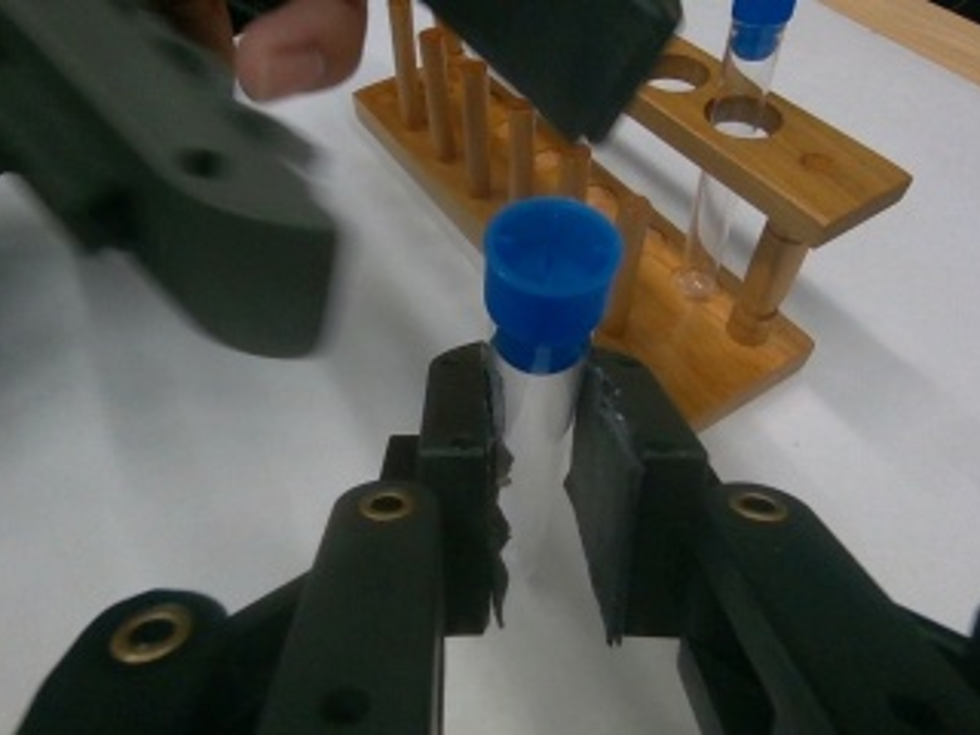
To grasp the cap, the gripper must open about 0.013 meters.
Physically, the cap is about 0.020 meters in length.
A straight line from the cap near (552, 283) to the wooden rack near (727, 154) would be 0.145 meters long.
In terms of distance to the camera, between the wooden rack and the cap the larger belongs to the wooden rack.
